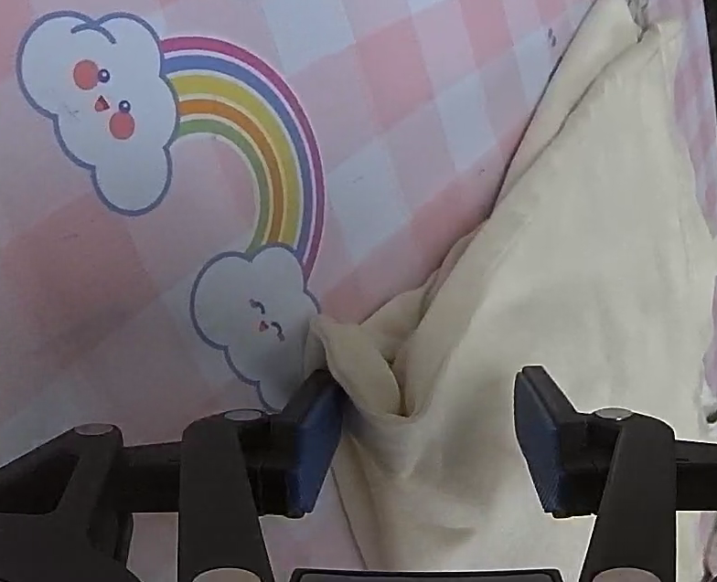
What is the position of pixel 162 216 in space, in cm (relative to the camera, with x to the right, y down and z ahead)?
(-3.8, -1.4, 12.6)

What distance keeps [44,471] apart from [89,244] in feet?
0.14

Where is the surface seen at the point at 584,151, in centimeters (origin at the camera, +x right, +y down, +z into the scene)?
(8.6, -5.2, 24.5)

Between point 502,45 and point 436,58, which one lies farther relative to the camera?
point 502,45

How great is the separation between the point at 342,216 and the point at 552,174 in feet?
0.33

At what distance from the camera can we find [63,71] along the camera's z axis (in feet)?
0.34

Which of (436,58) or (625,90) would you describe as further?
(625,90)

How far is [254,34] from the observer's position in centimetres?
13.5

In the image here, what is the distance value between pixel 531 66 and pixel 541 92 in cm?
1.2

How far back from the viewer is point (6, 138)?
100 millimetres

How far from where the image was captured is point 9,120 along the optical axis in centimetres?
9.9

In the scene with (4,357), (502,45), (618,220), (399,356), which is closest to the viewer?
(4,357)

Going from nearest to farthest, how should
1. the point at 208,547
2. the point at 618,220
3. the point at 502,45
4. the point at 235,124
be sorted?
the point at 208,547
the point at 235,124
the point at 502,45
the point at 618,220

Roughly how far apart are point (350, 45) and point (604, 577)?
0.437 feet

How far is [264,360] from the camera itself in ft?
0.49

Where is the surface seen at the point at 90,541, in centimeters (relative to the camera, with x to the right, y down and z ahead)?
(-3.1, 3.0, 7.2)

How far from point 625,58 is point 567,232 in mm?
104

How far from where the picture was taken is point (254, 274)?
14.5 centimetres

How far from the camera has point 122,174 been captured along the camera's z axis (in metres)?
0.12

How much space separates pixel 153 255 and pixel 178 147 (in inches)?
0.83

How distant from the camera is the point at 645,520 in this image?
7.2 centimetres

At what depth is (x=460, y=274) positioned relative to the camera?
188 mm

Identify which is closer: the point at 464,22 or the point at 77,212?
the point at 77,212
